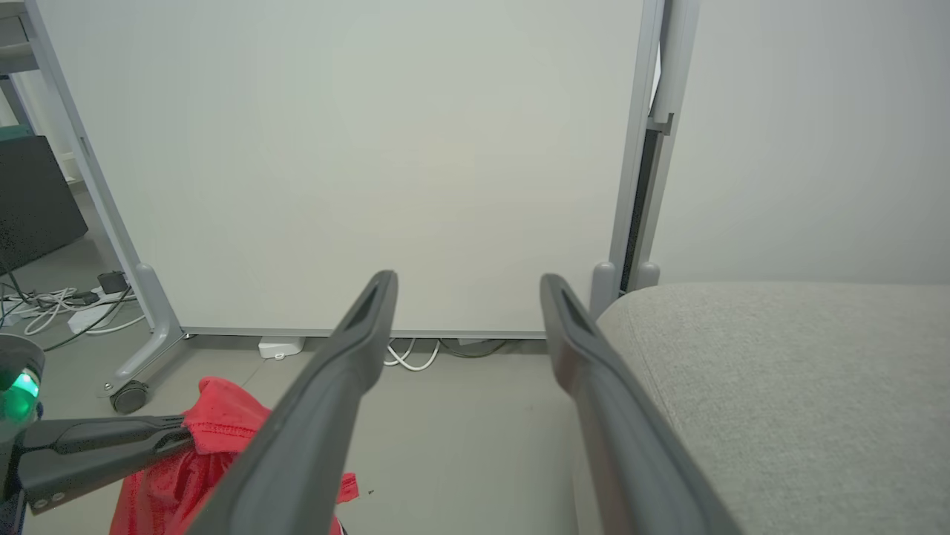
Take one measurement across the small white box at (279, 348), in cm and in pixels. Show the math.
Actual size ≈ 9.5 cm
Edge pixels: (259, 348), (302, 348)
Size in the image = 302 − 259 = 43 px
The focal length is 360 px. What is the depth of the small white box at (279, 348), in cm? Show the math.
Distance = focal length × actual size ÷ size in the image = 360 × 9.5 ÷ 43 = 79.5 cm
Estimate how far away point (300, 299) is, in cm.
76.3
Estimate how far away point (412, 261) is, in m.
0.702
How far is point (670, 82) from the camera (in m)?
0.532
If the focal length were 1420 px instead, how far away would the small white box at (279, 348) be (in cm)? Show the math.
Distance = focal length × actual size ÷ size in the image = 1420 × 9.5 ÷ 43 = 313.7 cm
